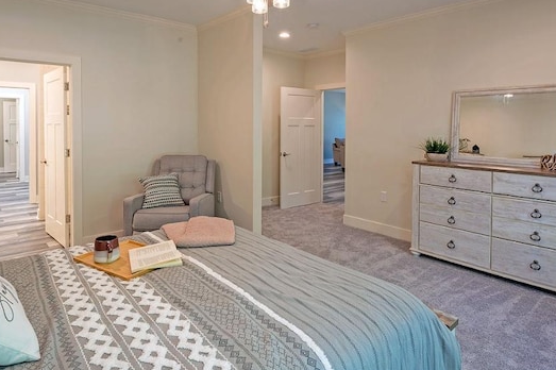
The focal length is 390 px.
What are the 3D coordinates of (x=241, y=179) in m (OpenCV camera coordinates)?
(-0.40, -0.07, 4.36)

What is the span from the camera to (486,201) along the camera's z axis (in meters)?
3.45

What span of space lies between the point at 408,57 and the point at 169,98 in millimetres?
2859

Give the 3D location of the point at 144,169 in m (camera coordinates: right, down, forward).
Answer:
(-1.60, -0.18, 4.68)

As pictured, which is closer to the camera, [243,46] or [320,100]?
[243,46]

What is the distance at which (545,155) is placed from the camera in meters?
3.42

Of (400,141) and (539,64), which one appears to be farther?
(400,141)

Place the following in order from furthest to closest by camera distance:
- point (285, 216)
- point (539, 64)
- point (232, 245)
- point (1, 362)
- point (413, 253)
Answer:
point (285, 216) > point (413, 253) > point (539, 64) > point (232, 245) > point (1, 362)

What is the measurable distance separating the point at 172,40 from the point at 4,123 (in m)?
8.60

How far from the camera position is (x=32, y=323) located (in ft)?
4.26

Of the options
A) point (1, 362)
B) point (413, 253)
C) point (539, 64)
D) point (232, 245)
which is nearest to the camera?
point (1, 362)

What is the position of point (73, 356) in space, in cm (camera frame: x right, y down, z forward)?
(-58, 48, 111)

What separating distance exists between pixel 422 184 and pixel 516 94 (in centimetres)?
116

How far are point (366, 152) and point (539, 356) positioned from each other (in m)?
3.11

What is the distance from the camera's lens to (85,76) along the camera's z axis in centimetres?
418

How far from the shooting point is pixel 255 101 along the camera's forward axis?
13.5ft

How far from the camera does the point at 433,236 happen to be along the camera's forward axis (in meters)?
3.88

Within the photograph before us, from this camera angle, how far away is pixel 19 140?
30.9 ft

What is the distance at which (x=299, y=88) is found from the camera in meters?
6.55

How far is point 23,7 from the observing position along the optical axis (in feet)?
12.3

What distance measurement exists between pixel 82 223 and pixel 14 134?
8415 millimetres

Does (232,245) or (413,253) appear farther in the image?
(413,253)

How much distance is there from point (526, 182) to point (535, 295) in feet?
2.93
